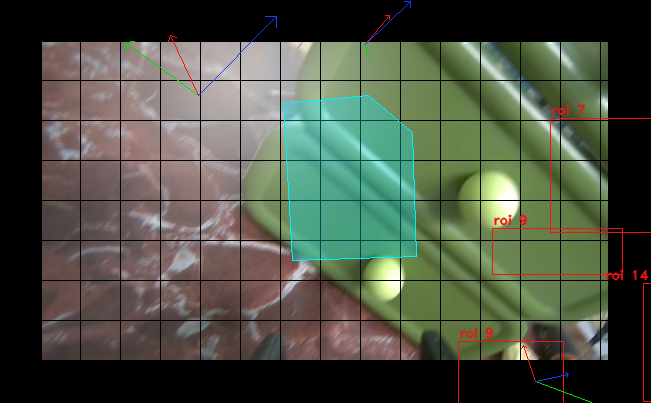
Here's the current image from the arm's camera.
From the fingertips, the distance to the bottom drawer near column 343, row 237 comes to 7.1 cm.
